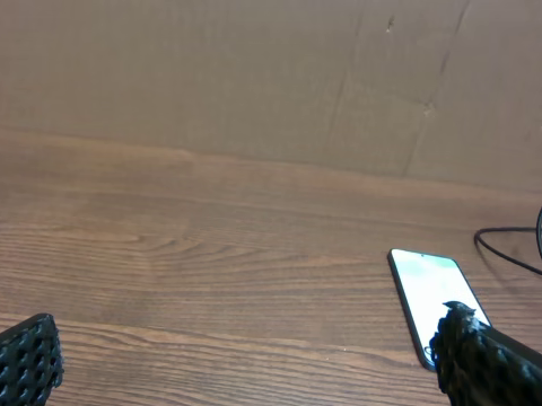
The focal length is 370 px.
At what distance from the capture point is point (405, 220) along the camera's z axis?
0.52 meters

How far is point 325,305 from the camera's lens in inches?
13.85

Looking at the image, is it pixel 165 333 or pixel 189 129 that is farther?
pixel 189 129

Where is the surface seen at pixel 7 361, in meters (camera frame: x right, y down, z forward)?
(-0.049, 0.030, 0.064)

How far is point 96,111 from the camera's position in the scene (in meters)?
0.57

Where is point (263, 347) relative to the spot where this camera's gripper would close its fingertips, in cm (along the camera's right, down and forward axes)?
(0.3, 8.3, 20.2)

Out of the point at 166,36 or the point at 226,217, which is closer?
the point at 226,217

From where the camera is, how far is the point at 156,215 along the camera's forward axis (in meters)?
0.43

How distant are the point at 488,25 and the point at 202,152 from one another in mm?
465

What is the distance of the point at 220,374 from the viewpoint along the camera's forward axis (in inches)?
10.55

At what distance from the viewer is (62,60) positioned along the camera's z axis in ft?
1.73

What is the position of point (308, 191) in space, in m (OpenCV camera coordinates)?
(0.054, -0.018, 0.550)

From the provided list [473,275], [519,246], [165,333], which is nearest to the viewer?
[165,333]

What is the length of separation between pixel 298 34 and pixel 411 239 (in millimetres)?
329

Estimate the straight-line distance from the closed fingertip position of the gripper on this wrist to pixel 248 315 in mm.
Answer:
238

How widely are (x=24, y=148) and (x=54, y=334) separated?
22.00 inches

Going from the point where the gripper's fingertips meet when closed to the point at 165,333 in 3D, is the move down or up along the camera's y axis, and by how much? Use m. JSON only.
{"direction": "down", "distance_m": 0.072}

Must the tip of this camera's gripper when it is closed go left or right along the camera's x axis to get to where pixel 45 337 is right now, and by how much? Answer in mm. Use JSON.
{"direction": "left", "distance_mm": 40}

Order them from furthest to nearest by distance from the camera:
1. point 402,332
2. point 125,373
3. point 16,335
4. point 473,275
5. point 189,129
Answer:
point 189,129 → point 473,275 → point 402,332 → point 125,373 → point 16,335

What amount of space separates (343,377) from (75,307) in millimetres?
226

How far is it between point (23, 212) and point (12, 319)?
0.536 feet

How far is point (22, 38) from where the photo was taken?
0.51 metres

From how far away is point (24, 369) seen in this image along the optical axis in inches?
2.70

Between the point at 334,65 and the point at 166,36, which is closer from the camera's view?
the point at 166,36

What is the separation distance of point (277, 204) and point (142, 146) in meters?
0.26

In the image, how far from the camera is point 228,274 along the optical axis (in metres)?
0.36

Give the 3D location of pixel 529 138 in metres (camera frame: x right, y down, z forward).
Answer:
(0.427, -0.108, 0.647)
